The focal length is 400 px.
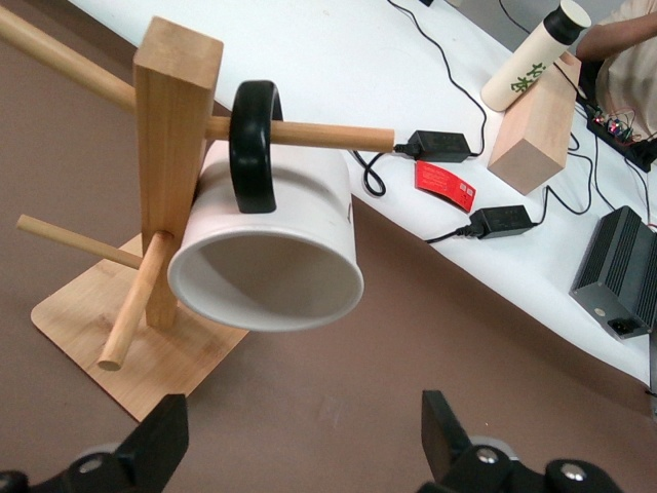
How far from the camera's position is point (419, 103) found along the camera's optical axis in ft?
2.46

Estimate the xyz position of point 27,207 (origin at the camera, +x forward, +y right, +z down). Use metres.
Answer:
(0.406, -0.314, -0.044)

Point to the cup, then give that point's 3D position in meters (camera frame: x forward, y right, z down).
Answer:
(267, 251), at (0.235, -0.038, 0.000)

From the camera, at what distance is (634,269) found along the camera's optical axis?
0.69 m

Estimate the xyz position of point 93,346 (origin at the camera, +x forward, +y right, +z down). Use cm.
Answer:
(37.5, -22.6, 9.1)

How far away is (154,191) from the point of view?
0.622ft

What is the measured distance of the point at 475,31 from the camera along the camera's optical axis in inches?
37.69

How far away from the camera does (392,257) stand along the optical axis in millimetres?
561

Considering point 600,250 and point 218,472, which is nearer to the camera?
point 218,472

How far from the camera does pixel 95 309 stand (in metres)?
0.39

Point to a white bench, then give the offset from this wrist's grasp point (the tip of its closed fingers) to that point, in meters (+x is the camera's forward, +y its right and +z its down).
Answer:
[339, 61], offset (0.549, 0.024, -0.404)

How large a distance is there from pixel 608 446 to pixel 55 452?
681mm

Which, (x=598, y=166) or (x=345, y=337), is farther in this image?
(x=598, y=166)

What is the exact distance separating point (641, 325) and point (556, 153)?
313 mm

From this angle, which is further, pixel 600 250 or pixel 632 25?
pixel 632 25

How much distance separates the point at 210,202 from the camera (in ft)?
0.60

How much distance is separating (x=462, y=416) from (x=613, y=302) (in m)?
0.35

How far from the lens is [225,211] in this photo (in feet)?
0.57

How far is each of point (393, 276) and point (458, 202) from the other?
0.20 m
